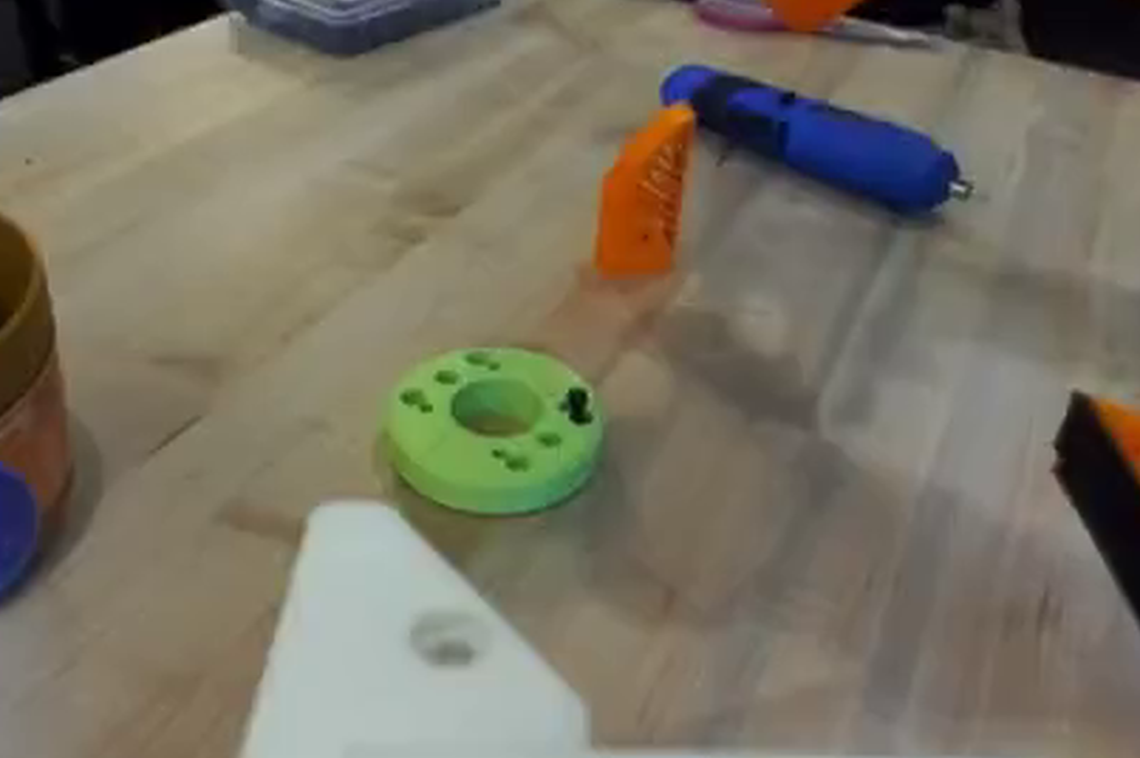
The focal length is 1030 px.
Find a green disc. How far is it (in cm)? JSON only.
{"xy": [493, 420], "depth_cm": 43.7}
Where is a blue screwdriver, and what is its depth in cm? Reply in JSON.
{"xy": [869, 156], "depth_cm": 61.8}
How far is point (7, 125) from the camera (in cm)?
62.5
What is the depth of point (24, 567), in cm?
35.8
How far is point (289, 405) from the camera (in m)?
0.438
